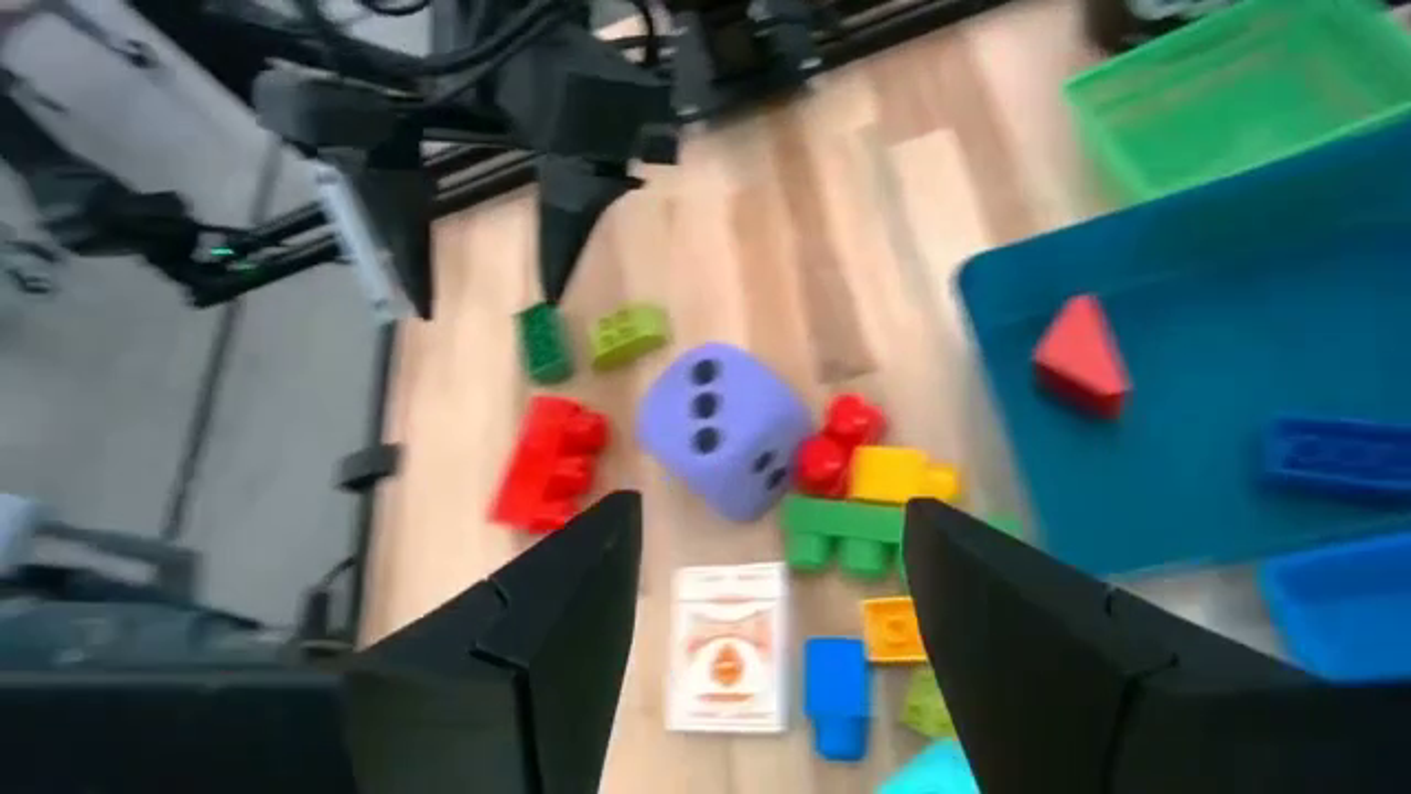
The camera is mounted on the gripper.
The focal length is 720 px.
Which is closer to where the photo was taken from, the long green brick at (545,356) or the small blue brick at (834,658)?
Pretty sure it's the small blue brick.
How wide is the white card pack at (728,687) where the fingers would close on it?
I'd estimate 6.9 centimetres.
